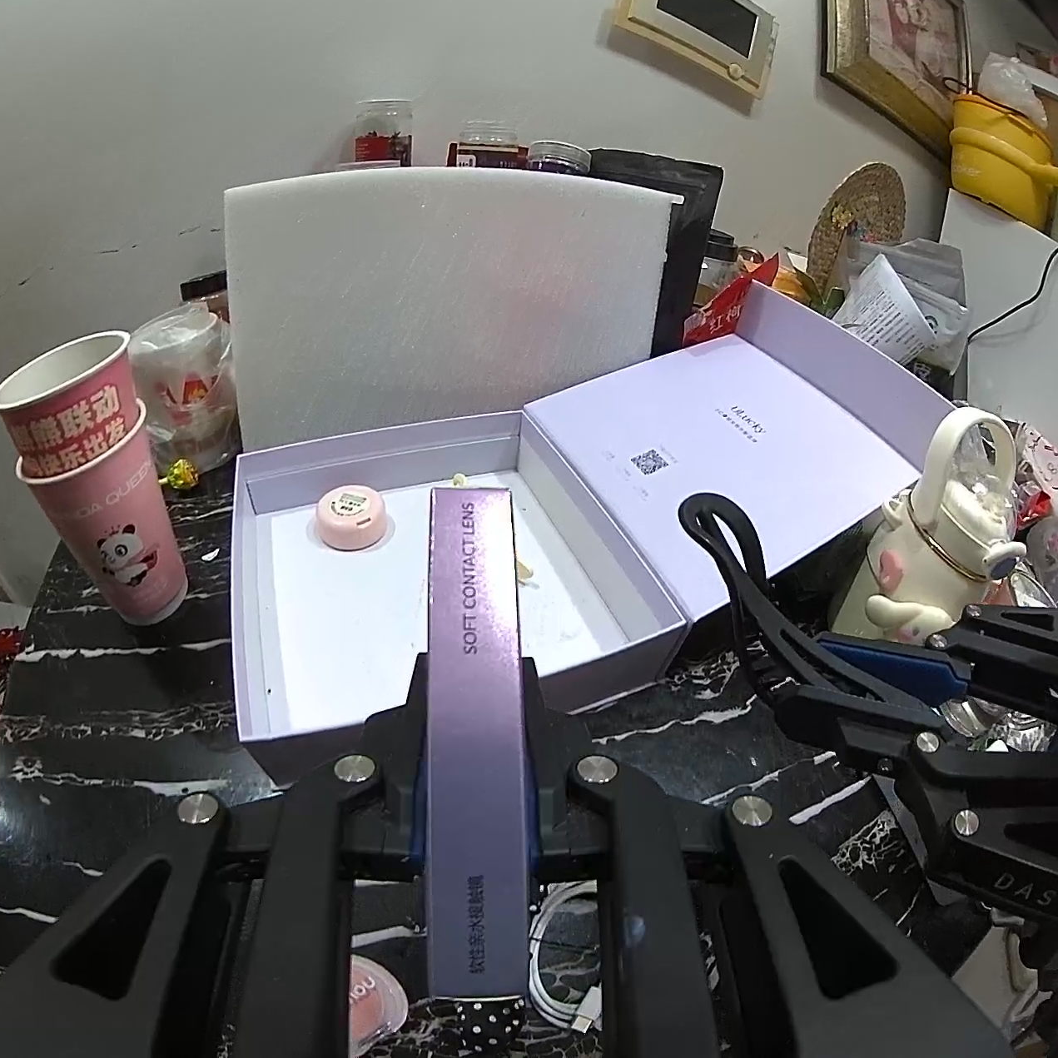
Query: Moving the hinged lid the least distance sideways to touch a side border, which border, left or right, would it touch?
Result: Right
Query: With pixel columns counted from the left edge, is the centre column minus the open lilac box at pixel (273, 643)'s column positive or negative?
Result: Positive
